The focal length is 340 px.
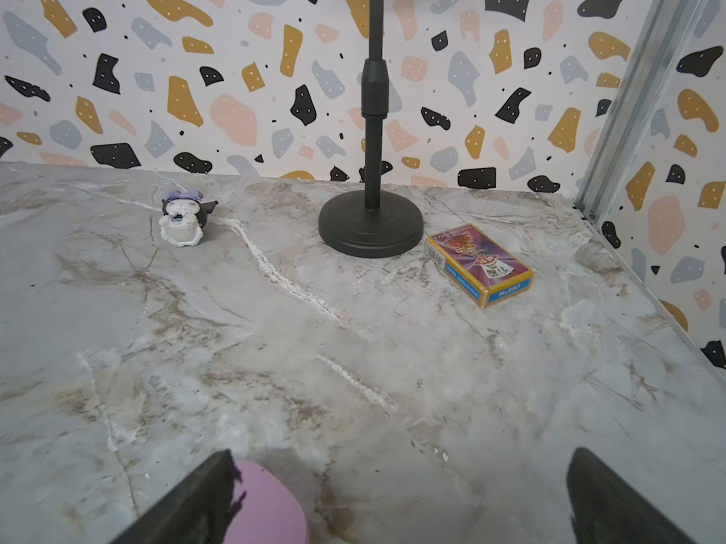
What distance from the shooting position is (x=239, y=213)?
398 millimetres

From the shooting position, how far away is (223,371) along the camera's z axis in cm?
23.9

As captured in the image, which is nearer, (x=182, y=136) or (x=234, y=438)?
(x=234, y=438)

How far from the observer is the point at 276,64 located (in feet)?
1.388

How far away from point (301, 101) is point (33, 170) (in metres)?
0.338

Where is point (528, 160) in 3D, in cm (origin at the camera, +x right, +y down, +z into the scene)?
(23.5, -14.8, 45.6)

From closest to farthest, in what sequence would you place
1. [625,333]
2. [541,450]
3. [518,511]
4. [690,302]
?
[518,511], [541,450], [625,333], [690,302]

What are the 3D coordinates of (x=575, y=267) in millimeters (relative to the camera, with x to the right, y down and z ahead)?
(219, -4, 325)

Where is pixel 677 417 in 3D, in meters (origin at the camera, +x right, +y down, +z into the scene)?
(0.210, 0.091, 0.202)

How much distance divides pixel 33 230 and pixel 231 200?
177 millimetres

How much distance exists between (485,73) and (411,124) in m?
0.106

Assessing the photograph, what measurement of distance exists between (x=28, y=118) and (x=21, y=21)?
11.1 cm

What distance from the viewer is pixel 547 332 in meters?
0.259

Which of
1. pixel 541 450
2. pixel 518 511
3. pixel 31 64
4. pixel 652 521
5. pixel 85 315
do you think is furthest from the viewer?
pixel 31 64

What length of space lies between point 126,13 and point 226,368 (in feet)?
1.328

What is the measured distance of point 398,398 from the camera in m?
0.220

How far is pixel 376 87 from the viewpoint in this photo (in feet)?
0.953

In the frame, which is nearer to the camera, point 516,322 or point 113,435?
point 113,435

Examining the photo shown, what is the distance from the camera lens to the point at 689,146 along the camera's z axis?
0.328 meters

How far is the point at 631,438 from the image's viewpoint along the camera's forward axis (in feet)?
0.635

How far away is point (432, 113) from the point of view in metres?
0.435

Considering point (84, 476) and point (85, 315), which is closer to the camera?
point (84, 476)

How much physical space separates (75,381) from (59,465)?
5.5 centimetres
